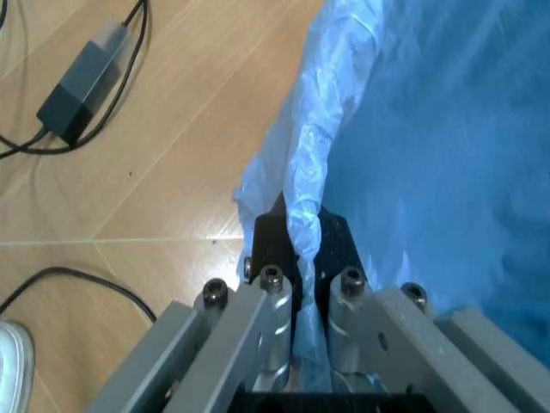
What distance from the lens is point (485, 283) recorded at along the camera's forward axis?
20.9 cm

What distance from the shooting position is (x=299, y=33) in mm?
504

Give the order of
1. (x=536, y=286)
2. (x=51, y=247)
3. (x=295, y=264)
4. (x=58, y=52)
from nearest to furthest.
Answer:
(x=295, y=264) → (x=536, y=286) → (x=51, y=247) → (x=58, y=52)

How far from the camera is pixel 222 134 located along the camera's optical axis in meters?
0.461

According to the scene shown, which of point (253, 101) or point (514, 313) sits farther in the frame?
point (253, 101)

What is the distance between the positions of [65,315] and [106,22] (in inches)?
14.74

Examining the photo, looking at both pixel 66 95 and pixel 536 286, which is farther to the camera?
pixel 66 95

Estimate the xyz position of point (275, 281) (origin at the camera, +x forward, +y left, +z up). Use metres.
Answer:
(0.091, 0.000, -0.019)

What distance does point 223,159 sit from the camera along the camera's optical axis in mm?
452

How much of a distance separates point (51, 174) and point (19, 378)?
22.3 centimetres

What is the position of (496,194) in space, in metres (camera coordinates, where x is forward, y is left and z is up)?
(0.204, -0.163, 0.006)

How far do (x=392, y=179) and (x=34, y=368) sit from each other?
19.39 inches

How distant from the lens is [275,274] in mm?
93

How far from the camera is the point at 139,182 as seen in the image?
44.1 centimetres

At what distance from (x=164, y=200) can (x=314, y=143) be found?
379 mm

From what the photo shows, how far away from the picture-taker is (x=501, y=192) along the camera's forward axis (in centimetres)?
20.3

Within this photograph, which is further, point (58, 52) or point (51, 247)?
point (58, 52)

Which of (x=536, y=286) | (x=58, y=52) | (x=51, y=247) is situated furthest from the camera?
(x=58, y=52)

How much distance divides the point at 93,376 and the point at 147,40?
0.416 meters

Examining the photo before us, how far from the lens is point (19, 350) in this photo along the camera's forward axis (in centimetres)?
36.7

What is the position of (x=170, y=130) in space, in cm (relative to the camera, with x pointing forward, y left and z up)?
(46.0, 17.3, 9.3)

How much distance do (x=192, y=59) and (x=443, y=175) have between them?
0.426 metres

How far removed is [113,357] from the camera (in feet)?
1.282
